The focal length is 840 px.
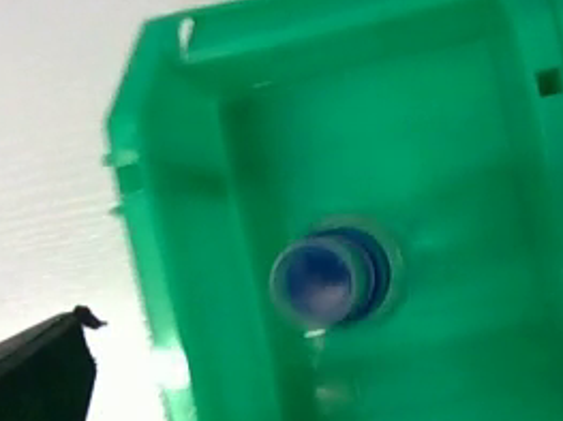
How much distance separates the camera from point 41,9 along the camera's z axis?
0.318 meters

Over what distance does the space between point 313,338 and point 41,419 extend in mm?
170

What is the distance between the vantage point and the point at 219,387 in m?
0.243

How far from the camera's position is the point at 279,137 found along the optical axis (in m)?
0.297

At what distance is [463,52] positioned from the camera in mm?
283

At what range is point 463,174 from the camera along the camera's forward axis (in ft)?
0.930

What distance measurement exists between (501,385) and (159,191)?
5.27 inches

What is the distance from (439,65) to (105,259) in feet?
0.452

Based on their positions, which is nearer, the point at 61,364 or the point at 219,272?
the point at 61,364

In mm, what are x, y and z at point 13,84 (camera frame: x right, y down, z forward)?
(-98, -46, 320)

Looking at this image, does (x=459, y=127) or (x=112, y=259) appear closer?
(x=459, y=127)

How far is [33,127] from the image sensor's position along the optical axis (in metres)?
0.318

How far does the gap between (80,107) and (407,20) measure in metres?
0.128

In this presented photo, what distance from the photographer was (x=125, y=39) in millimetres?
312

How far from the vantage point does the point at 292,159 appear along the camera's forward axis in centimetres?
29.5

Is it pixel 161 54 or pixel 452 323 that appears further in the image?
pixel 452 323

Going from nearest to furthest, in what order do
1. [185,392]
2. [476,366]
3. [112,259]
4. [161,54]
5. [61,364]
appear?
[61,364] < [185,392] < [161,54] < [476,366] < [112,259]

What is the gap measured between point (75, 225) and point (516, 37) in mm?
177

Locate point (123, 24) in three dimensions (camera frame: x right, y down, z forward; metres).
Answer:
(-0.057, -0.067, 0.312)

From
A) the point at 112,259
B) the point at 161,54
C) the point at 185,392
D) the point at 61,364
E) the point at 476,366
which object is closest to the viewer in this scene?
the point at 61,364

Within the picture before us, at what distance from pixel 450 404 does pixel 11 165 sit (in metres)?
0.181

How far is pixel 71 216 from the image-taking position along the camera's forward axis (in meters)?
0.314

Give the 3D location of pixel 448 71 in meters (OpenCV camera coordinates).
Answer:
(0.057, -0.047, 0.284)
